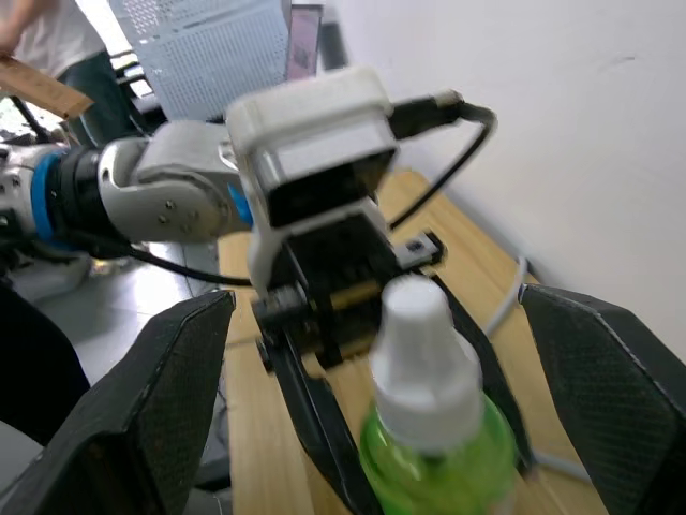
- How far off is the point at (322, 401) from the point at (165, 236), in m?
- 0.144 metres.
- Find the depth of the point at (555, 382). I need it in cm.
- 8.9 centimetres.
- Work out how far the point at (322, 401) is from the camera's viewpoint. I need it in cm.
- 13.5 centimetres.
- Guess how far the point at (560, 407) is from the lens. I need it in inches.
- 3.5 inches.
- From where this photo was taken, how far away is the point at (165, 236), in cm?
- 23.1 centimetres.
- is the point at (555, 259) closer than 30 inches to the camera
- Yes.
